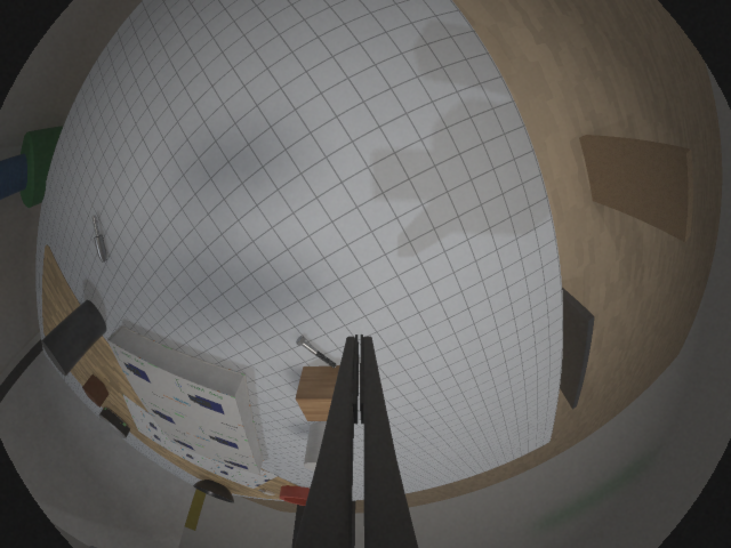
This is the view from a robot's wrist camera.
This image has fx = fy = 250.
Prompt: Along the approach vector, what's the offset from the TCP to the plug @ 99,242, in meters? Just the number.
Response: 0.048

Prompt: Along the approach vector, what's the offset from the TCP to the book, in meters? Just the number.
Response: 0.031

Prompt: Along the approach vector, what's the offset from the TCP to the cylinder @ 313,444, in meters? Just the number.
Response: 0.033

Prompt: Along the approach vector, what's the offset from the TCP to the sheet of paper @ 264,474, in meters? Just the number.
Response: 0.063

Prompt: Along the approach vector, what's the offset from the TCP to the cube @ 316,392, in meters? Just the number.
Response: 0.032

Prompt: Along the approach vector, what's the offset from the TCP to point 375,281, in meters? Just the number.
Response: 0.054

